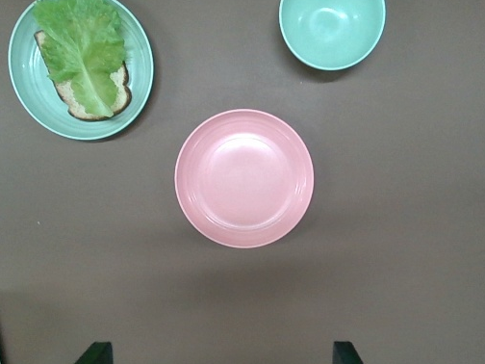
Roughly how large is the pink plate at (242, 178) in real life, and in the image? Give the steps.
Actual size ≈ 19.6 cm
Edge pixels: (175, 179), (313, 179)
Size in the image = 313 − 175 = 138 px
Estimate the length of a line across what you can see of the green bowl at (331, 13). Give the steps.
Actual size ≈ 13.6 cm
Edge pixels: (279, 22), (384, 22)
Size in the image = 384 − 279 = 105 px
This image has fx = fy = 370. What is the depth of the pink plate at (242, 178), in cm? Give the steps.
Depth = focal length × actual size / size in the image = 370 × 19.6 / 138 = 52.6 cm
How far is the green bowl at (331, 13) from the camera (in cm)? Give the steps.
Depth = focal length × actual size / size in the image = 370 × 13.6 / 105 = 47.9 cm
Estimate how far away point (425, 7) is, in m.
0.516
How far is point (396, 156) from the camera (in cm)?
54.8
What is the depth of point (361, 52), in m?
0.491
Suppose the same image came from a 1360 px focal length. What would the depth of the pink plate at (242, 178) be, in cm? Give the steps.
Depth = focal length × actual size / size in the image = 1360 × 19.6 / 138 = 193.2 cm
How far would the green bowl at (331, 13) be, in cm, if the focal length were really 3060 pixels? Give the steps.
Depth = focal length × actual size / size in the image = 3060 × 13.6 / 105 = 396.3 cm
